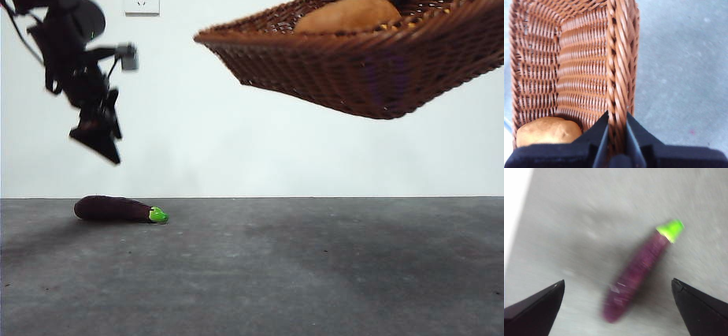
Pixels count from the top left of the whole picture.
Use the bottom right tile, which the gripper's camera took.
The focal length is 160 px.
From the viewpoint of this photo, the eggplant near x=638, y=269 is 8.9 inches away.
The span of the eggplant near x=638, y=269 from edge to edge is 1.3 inches.
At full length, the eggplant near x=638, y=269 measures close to 7.1 inches.
